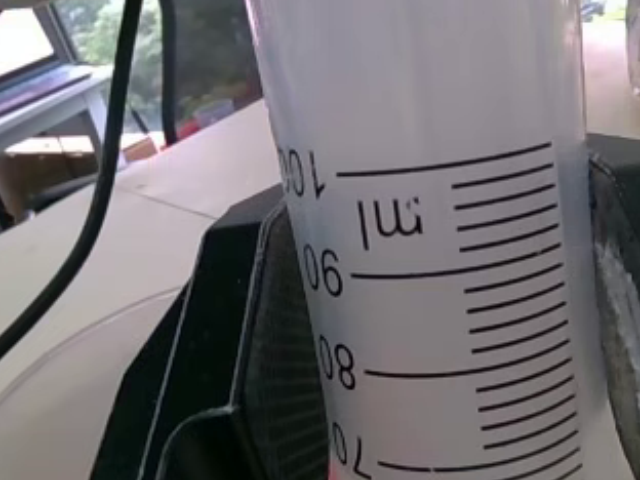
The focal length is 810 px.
<question>Could you estimate how far the graduated barrel at (x=431, y=282) is from the camera, in millimeters? Return JSON.</question>
<answer>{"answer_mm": 75}</answer>
<question>Is the distance from the camera to pixel (x=216, y=146) smaller than the distance from the camera to pixel (x=530, y=9)? Return JSON.</question>
<answer>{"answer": false}</answer>
<question>What's the z-distance of pixel (x=478, y=407) from the camera, in millimeters? Return JSON.</question>
<answer>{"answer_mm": 79}</answer>
<question>From this vantage point, how far off is pixel (x=122, y=464), in millimeters? Return JSON.</question>
<answer>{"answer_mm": 64}</answer>
<question>Give me the range from the camera to pixel (x=558, y=243). Give it in millimeters. Return JSON.</question>
<answer>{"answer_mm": 75}</answer>
<question>Can you tell how far pixel (x=593, y=275) is from the camera, in millimeters? Return JSON.</question>
<answer>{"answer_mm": 79}</answer>
